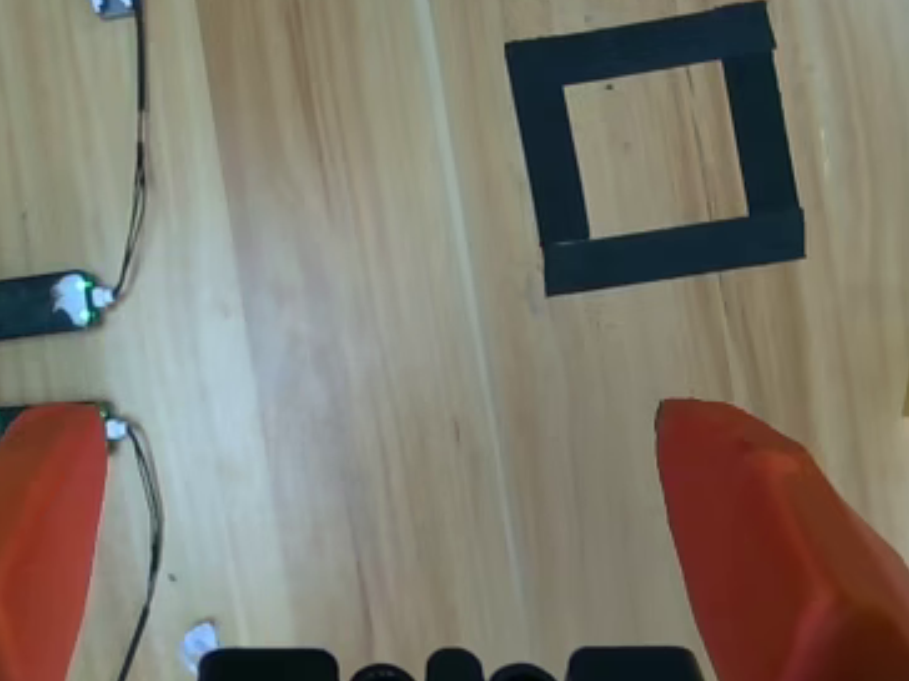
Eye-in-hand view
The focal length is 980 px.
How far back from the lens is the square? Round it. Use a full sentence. Along the camera's viewing axis, the square is 0.39 meters out.
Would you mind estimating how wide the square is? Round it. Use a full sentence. The real-world width of the square is close to 0.10 meters.
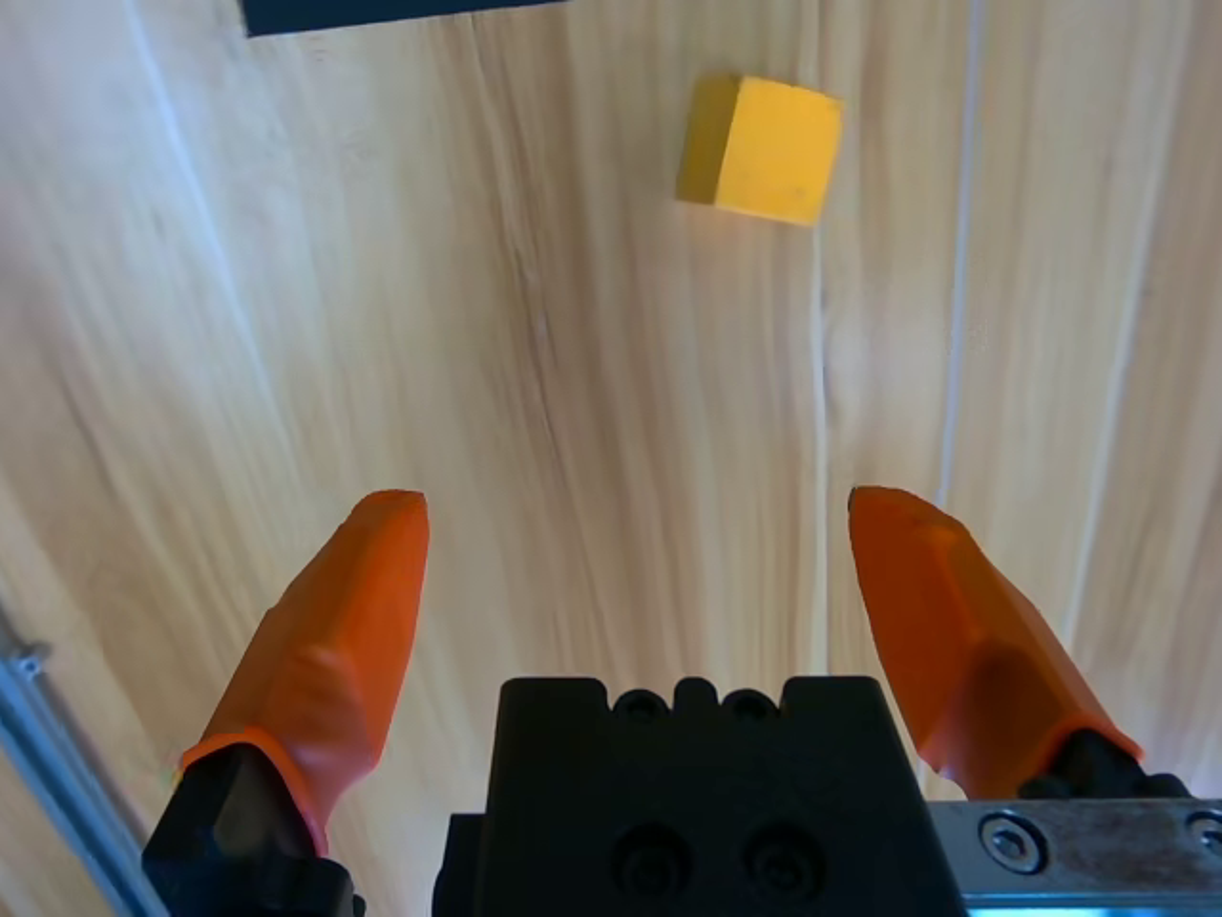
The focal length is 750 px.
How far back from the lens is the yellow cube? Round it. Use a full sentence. Along the camera's viewing axis, the yellow cube is 0.24 meters out.
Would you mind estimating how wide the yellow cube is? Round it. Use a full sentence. The real-world width of the yellow cube is close to 0.05 meters.
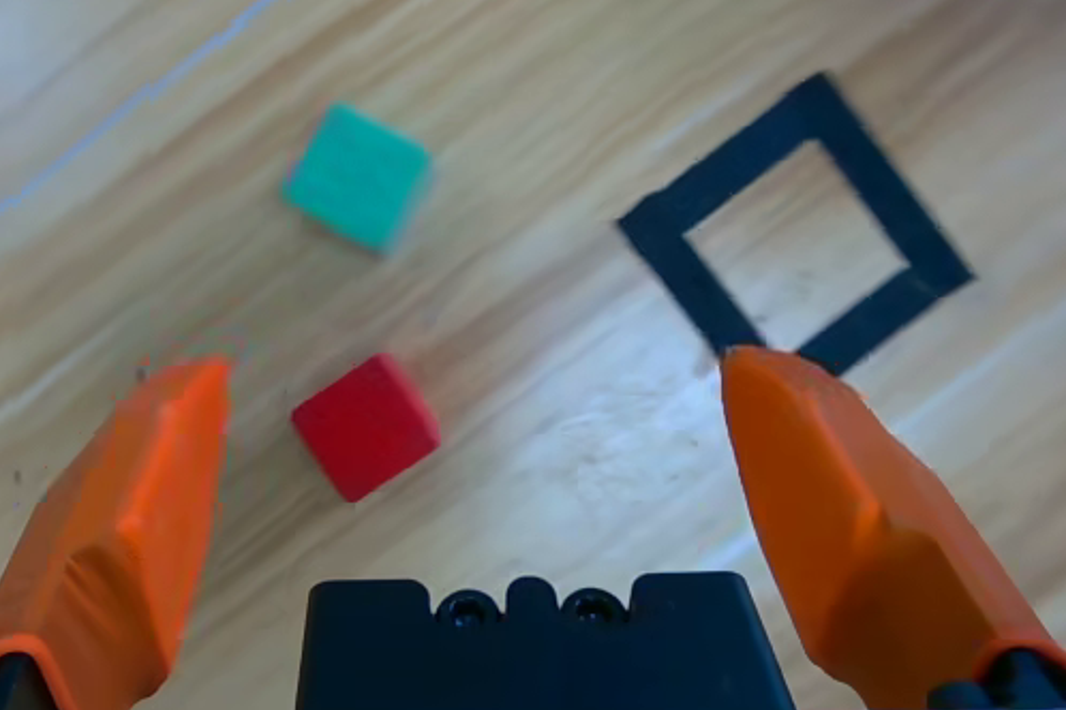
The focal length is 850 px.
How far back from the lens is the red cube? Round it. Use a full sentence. Along the camera's viewing axis, the red cube is 0.30 meters out.
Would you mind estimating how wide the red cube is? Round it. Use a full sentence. The real-world width of the red cube is close to 0.04 meters.
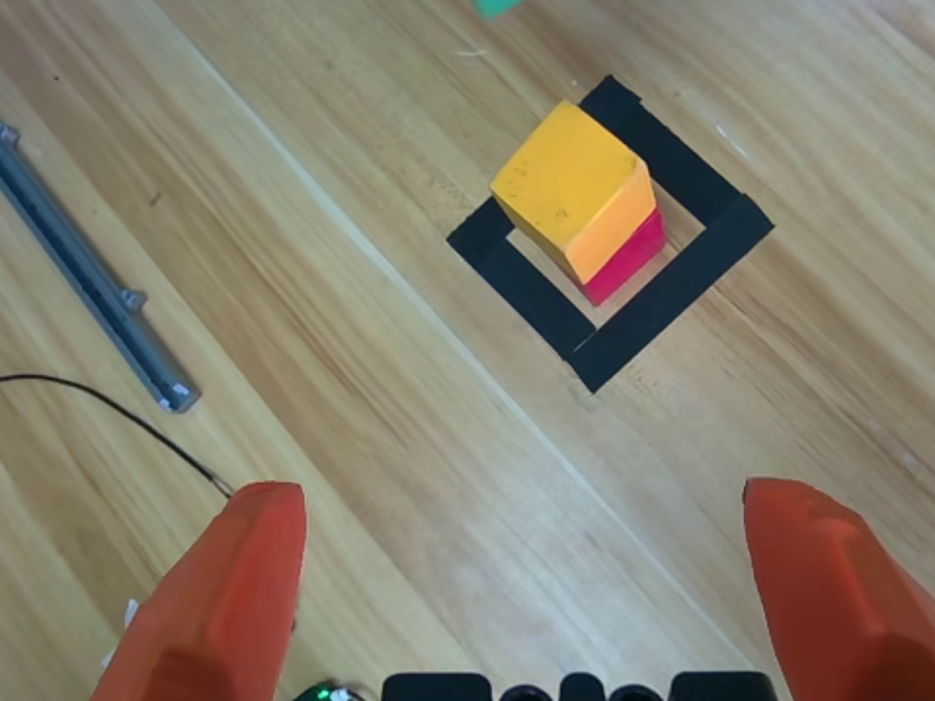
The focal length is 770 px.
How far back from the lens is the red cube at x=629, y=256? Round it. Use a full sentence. Along the camera's viewing axis, the red cube at x=629, y=256 is 0.31 meters out.
